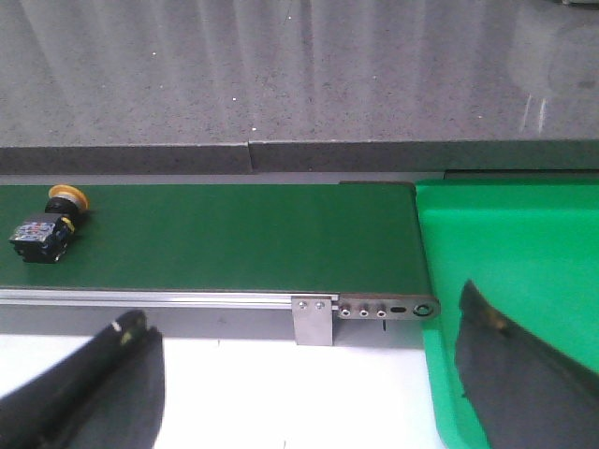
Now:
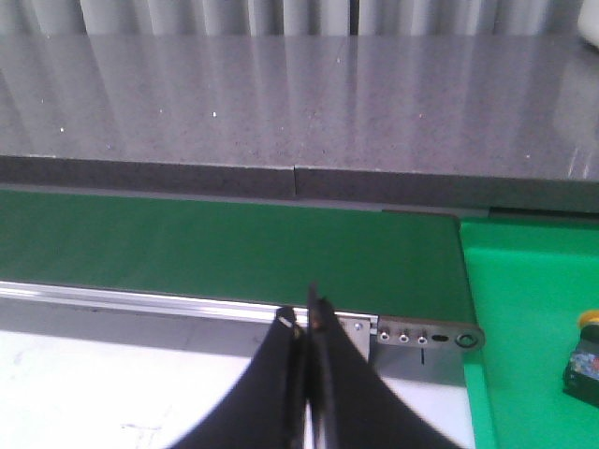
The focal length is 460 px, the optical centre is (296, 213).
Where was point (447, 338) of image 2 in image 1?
[405, 309]
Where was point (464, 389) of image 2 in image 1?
[422, 352]
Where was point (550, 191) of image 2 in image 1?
[502, 151]
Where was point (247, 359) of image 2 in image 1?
[214, 341]
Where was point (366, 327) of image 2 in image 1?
[327, 305]
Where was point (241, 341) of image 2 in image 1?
[207, 323]
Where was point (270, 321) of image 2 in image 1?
[236, 306]
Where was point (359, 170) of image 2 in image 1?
[315, 142]
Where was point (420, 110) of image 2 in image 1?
[374, 71]
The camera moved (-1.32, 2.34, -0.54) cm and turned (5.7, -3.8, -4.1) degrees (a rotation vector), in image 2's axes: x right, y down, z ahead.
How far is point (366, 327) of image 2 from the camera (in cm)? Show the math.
Match in image 1: (327, 305)
Lens distortion: small
With the camera's turn undone = (327, 305) rotated by (-5.7, 3.8, 4.1) degrees = (350, 358)
Parallax in y = 358 - 327 = 31 px
Pixels from centre = 358 - 213 = 145 px
Depth = (focal length · move down - pixels from centre · move ahead) / parallax = (460 · 2.34 - 145 · (-0.54)) / 31 = (1076.4 - (-78.3)) / 31 = 1154.7 / 31 = 37.2 cm
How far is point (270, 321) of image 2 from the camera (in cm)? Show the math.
Match in image 1: (236, 306)
Lens distortion: small
With the camera's turn undone = (236, 306) rotated by (-5.7, 3.8, 4.1) degrees = (257, 350)
Parallax in y = 350 - 321 = 29 px
Pixels from centre = 350 - 213 = 137 px
Depth = (focal length · move down - pixels from centre · move ahead) / parallax = (460 · 2.34 - 137 · (-0.54)) / 29 = (1076.4 - (-73.98)) / 29 = 1150.38 / 29 = 39.7 cm
